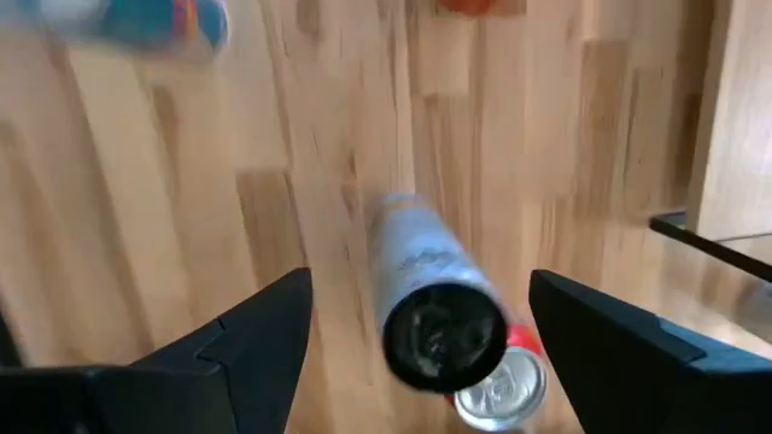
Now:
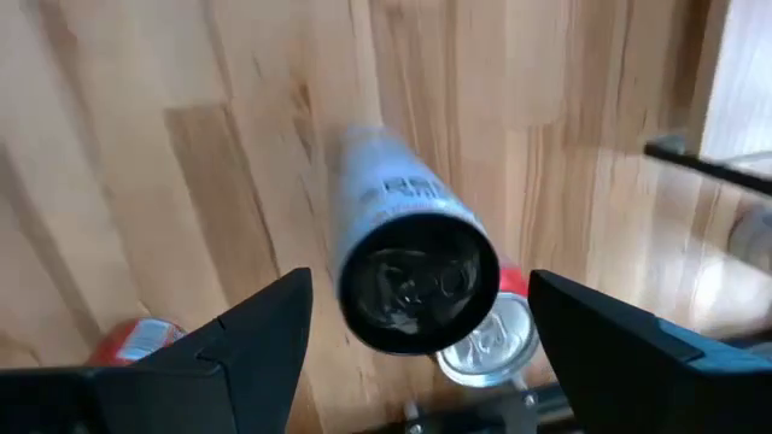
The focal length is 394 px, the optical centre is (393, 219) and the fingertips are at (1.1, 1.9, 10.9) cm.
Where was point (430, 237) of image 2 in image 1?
[455, 301]
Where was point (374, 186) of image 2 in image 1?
[412, 255]
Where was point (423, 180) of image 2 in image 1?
[451, 253]
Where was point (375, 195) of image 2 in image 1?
[413, 264]
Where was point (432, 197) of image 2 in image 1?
[458, 269]
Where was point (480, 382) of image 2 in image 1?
[492, 426]
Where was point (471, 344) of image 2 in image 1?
[484, 391]
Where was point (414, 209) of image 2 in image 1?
[444, 278]
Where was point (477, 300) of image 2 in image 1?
[489, 352]
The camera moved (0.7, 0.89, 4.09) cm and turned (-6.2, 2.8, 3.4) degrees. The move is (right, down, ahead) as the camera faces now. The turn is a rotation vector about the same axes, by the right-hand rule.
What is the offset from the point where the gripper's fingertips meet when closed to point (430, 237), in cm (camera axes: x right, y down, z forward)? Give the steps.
Match in image 1: (455, 301)
Lens distortion: small
With the camera's turn undone = (455, 301) rotated by (6.2, -2.8, -3.4) degrees = (438, 254)
Disparity in y = 254 - 237 = 17 px
Pixels from centre = 254 - 219 = 35 px
Depth = (focal length · move down - pixels from centre · move ahead) / disparity = (394 · 0.89 - 35 · 4.09) / 17 = (350.66 - 143.15) / 17 = 207.51 / 17 = 12.2 cm
Right of the camera = (x - centre x) · depth / focal length = (430 - 393) · 12.2 / 394 = 1.1 cm
Down from the camera = (y - centre y) · depth / focal length = (237 - 219) · 12.2 / 394 = 0.6 cm
From the fingertips = (right, down, depth) - fingertips = (1.1, 0.6, 12.2) - (1.1, 1.9, 10.9) = (0.0, -1.3, 1.3) cm
Between the fingers? no
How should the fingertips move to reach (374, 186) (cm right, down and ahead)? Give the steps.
Match in image 1: (412, 255)
Lens distortion: small
With the camera's turn undone = (412, 255) rotated by (6.2, -2.8, -3.4) degrees = (394, 212)
Disparity in y = 212 - 186 = 26 px
Pixels from centre = 212 - 219 = -7 px
Depth = (focal length · move down - pixels from centre · move ahead) / disparity = (394 · 0.89 - (-7) · 4.09) / 26 = (350.66 - (-28.63)) / 26 = 379.29 / 26 = 14.6 cm
Right of the camera = (x - centre x) · depth / focal length = (374 - 393) · 14.6 / 394 = -0.7 cm
Down from the camera = (y - centre y) · depth / focal length = (186 - 219) · 14.6 / 394 = -1.2 cm
From the fingertips = (right, down, depth) - fingertips = (-0.7, -1.2, 14.6) - (1.1, 1.9, 10.9) = (-1.8, -3.1, 3.7) cm
Between the fingers? no
